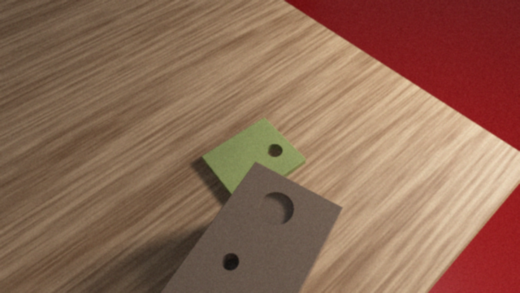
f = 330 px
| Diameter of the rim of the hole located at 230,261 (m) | 0.01 |
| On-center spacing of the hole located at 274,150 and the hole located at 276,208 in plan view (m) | 0.09 |
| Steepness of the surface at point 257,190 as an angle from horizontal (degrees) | 0 |
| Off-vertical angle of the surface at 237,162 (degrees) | 90 |
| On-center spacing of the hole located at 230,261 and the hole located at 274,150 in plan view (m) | 0.13 |
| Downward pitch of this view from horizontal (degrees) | 57 |
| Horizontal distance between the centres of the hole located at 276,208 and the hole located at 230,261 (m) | 0.04 |
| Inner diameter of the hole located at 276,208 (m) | 0.02 |
